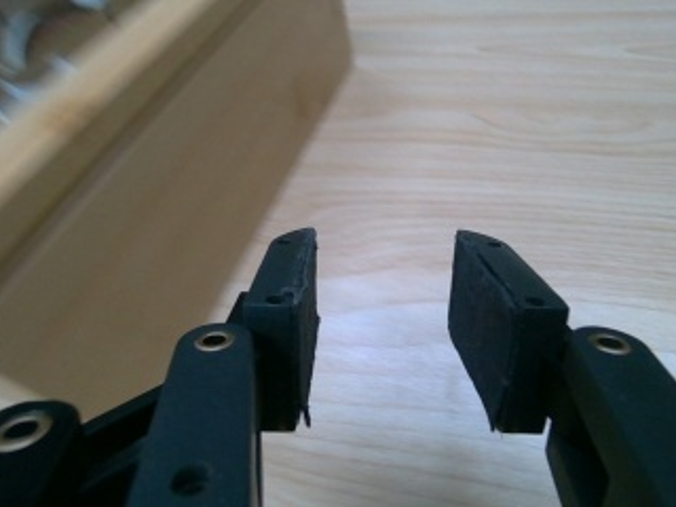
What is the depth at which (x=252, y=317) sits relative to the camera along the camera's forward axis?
0.08 meters

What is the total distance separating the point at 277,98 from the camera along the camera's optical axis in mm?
200

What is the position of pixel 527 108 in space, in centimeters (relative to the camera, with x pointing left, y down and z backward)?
(-9.2, -7.1, -22.1)

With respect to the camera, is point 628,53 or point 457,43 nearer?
point 628,53

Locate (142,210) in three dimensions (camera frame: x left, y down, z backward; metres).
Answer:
(0.059, -0.013, -0.139)

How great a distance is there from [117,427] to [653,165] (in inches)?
8.22

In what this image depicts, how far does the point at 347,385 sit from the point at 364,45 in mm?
219

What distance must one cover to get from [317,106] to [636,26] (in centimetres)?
18.2

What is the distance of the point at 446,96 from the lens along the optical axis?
0.24 meters

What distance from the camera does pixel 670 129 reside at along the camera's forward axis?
0.639 feet

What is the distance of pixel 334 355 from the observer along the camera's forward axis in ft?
0.52

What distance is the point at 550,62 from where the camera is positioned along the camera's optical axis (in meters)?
0.24

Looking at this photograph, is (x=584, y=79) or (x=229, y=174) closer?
(x=229, y=174)

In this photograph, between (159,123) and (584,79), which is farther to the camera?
(584,79)

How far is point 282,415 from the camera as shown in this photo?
8.0 centimetres

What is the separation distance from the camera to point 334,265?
0.18m

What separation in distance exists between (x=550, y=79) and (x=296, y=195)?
14.3 centimetres
